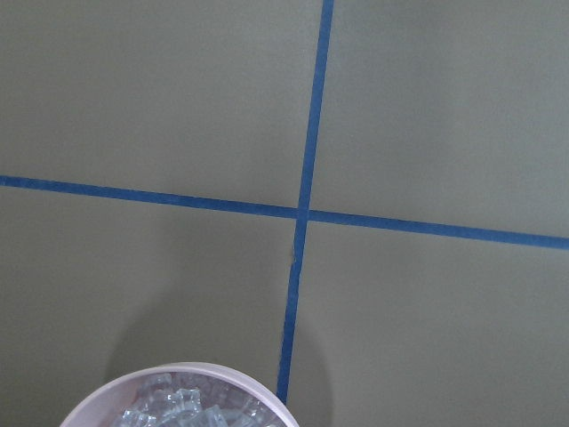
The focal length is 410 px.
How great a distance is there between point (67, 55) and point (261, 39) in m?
0.19

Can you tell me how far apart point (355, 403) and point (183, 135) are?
0.29m

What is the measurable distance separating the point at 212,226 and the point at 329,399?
0.19m

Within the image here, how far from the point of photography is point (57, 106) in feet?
1.31

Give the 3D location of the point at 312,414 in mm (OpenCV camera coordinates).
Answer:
(24, 179, 363)

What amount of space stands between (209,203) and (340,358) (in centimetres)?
18.4

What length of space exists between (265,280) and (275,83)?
0.18m

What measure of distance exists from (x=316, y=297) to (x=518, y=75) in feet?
0.89

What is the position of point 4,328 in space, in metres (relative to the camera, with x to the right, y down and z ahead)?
(-0.266, 0.111, 0.388)

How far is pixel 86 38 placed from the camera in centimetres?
40.1

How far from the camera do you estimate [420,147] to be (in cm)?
37.1

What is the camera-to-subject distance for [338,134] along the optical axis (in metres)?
0.38

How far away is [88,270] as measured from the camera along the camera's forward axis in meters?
0.39

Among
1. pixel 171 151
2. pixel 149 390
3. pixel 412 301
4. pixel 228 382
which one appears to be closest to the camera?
pixel 228 382

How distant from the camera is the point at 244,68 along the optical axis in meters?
0.39

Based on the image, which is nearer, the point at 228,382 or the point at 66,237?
the point at 228,382

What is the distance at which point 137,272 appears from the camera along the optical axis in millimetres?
383

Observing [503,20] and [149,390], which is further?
[503,20]

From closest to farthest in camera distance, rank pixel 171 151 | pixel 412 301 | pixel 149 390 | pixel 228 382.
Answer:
pixel 228 382 < pixel 149 390 < pixel 412 301 < pixel 171 151

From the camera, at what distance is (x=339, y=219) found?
0.37 meters

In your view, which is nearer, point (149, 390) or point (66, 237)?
point (149, 390)

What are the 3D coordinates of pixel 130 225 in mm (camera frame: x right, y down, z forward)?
(-146, 13, 386)

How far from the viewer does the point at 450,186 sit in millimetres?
367
